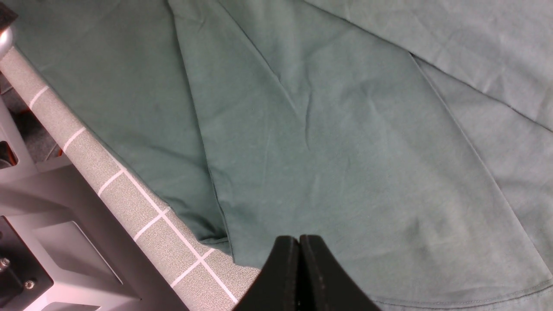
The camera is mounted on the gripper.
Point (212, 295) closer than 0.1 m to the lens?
No
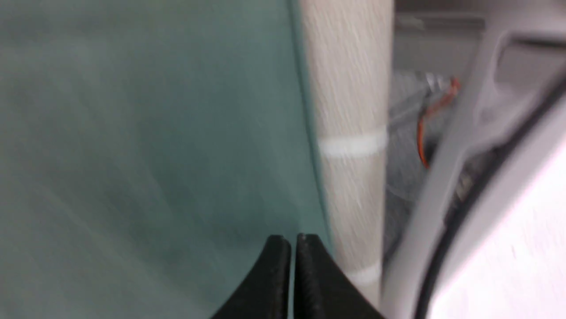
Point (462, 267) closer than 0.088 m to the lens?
No
